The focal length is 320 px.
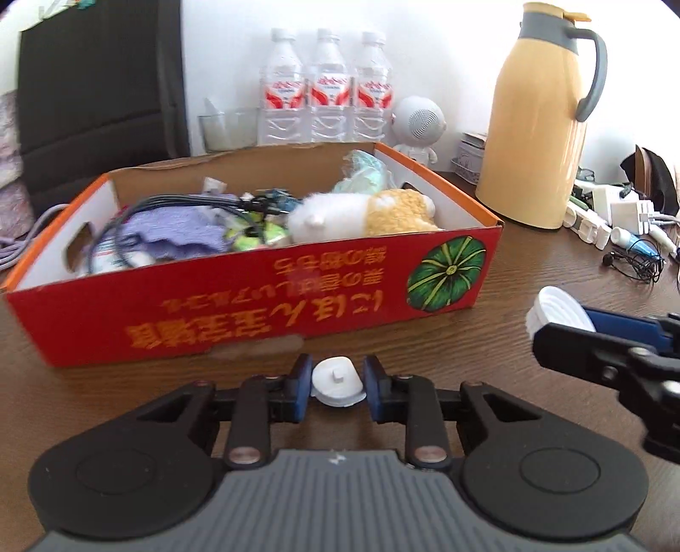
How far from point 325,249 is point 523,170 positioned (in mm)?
324

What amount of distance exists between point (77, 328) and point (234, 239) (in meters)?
0.14

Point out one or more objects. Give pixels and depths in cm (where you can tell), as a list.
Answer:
- small white stopper-like cap (337, 382)
- wooden table (488, 347): 19.6 cm
- red cardboard box (254, 314): 17.0 cm

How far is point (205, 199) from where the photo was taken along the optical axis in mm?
265

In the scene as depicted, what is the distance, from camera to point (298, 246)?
0.15m

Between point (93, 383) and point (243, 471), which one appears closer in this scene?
point (243, 471)

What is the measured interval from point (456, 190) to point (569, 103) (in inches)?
9.18

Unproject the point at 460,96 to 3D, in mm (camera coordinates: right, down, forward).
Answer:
(212, -329, 453)

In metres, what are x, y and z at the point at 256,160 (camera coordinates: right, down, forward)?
(-0.091, -0.138, 0.326)

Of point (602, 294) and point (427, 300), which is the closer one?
point (427, 300)

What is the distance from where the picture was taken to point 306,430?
0.15 m

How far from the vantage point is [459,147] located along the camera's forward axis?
497 mm

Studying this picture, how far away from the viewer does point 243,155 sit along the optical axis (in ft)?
1.05

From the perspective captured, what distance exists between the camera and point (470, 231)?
0.573ft

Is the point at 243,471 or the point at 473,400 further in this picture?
the point at 473,400

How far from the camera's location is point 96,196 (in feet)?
0.81

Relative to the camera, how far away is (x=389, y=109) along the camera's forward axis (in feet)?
1.33

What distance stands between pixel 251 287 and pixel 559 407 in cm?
19.9
